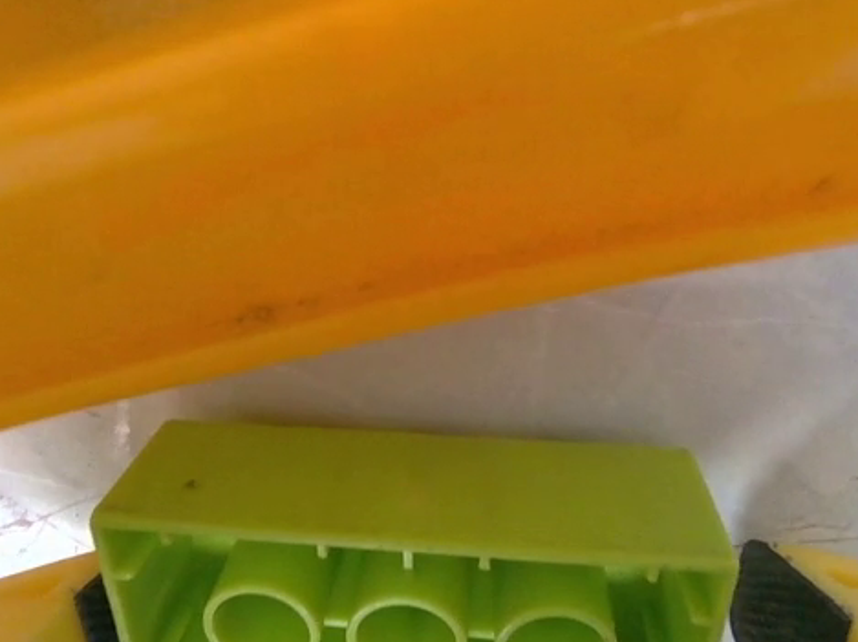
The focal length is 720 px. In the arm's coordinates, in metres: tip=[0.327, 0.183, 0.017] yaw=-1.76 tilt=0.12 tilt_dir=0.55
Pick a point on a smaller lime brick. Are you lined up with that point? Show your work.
Smaller lime brick: pixel (319, 586)
Spot straight below the gripper: (442, 584)
Offset right in the picture ≈ -0.012 m
Offset up in the picture ≈ 0.011 m
Picture right, in the arm's axes = (cos(yaw), sin(yaw)) = (cos(-1.76), sin(-1.76)) = (-0.188, -0.982)
Picture up, in the arm's axes = (-sin(yaw), cos(yaw)) = (0.982, -0.188)
Move = offset right × picture right + offset up × picture up = -0.012 × (-0.188, -0.982) + 0.011 × (0.982, -0.188) = (0.013, 0.010) m
Target = tip + move = (0.327, 0.183) + (0.013, 0.010) = (0.340, 0.193) m
Length of the move = √(0.013² + 0.010²) = 0.016 m
Lined up (within 0.02 m)? 0.016 < 0.02, so yes
